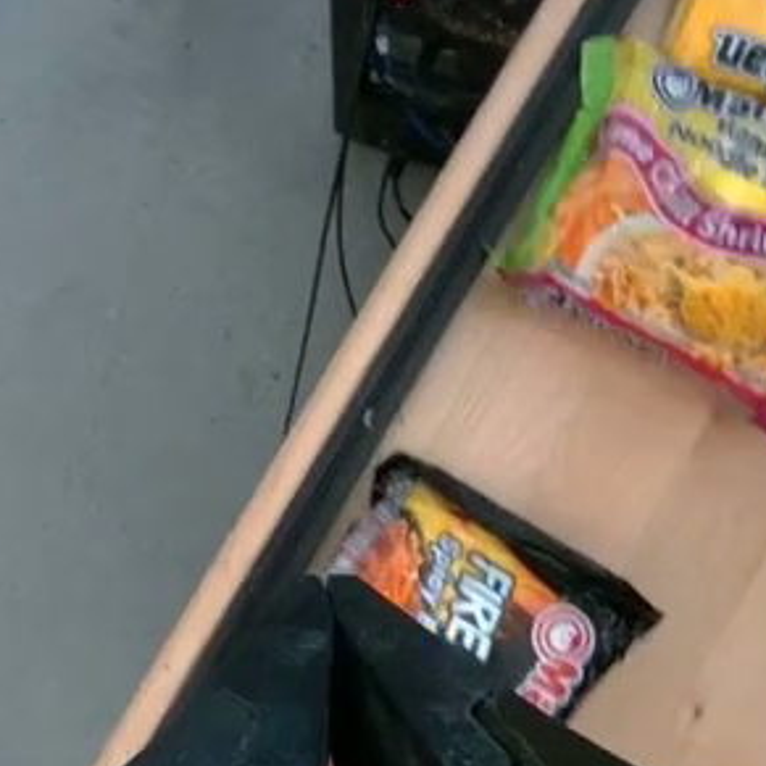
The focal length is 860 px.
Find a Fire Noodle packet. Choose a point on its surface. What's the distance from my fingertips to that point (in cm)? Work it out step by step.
Where the fingertips would meet: at (338, 624), depth ≈ 11.0 cm
Fire Noodle packet: at (490, 583), depth ≈ 32.5 cm
Ahead = object depth - fingertip depth = 32.5 - 11.0 = 21.5 cm
Right of the fingertips ≈ 7.8 cm
Down from the fingertips ≈ 2.2 cm
Total distance = sqrt(ahead^2 + right^2 + down^2) = sqrt(21.5^2 + 7.8^2 + 2.2^2) = 23.0 cm
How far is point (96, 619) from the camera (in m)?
1.212
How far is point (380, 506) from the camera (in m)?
0.343
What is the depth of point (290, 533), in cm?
34.8
